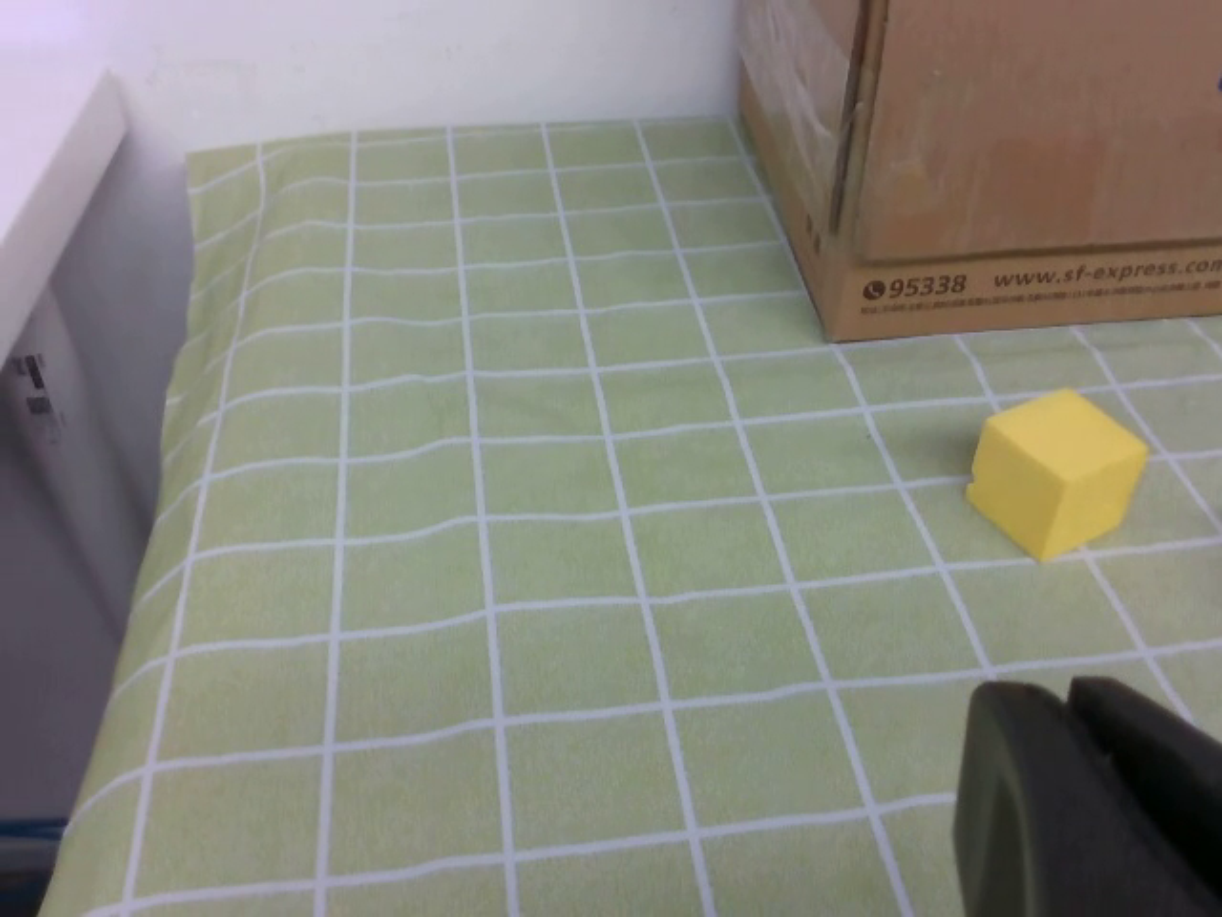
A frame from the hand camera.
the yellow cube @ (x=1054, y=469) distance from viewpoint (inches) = 14.1
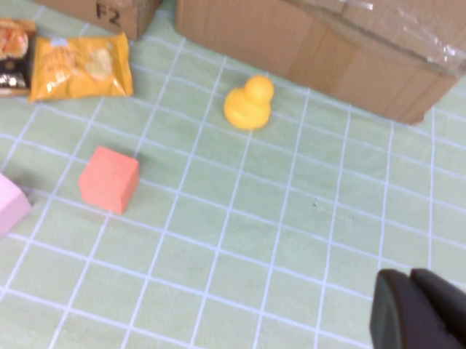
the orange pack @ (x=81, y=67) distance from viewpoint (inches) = 15.7
